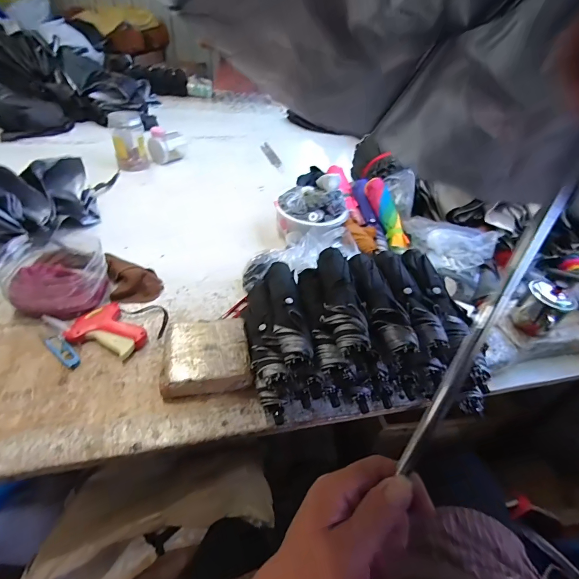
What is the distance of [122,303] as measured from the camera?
677mm

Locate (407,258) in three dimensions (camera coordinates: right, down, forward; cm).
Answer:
(20.8, -5.5, 60.7)

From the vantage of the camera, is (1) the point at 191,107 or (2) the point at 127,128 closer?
(2) the point at 127,128

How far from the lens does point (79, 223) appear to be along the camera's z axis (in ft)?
2.745

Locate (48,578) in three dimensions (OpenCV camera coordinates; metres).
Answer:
(-0.429, 0.515, 0.612)

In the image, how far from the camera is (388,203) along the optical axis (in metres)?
0.904

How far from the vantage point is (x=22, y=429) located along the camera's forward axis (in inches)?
19.19

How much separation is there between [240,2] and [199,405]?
541 mm

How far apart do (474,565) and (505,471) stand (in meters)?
0.880

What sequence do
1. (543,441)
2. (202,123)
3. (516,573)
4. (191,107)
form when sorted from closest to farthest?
1. (516,573)
2. (543,441)
3. (202,123)
4. (191,107)

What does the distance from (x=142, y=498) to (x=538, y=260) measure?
0.997 m

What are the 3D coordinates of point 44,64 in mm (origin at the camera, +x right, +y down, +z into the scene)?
(-956, -877, 1340)

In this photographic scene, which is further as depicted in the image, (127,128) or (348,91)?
(127,128)

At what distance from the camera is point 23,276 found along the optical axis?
0.645 m

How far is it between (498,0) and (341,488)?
433 millimetres

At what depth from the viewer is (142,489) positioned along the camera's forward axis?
706 mm

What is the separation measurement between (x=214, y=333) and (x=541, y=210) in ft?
2.546

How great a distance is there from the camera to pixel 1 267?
61.8cm

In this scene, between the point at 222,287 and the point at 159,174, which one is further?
the point at 159,174

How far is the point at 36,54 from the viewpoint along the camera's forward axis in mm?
1323

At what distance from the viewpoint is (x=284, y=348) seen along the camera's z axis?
1.626 ft

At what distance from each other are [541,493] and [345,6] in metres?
1.369

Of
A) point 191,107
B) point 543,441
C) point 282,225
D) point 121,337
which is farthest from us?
point 191,107
